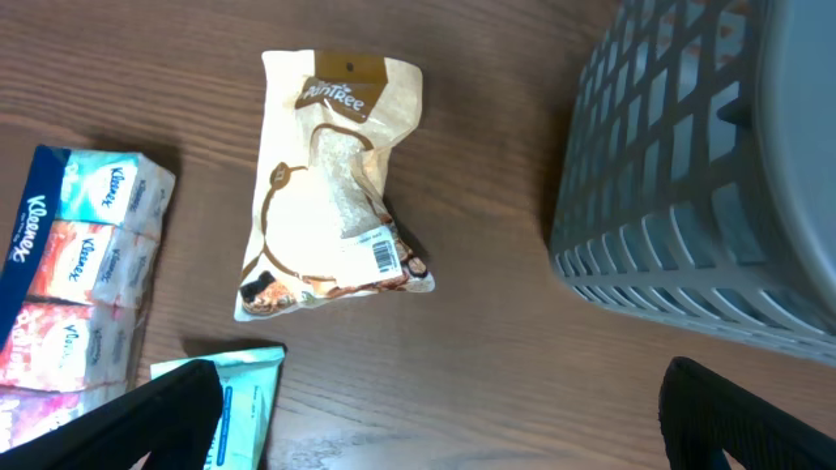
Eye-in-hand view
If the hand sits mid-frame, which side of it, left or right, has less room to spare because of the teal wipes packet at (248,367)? left
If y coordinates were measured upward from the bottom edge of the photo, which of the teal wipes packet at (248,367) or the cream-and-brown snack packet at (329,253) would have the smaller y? the teal wipes packet
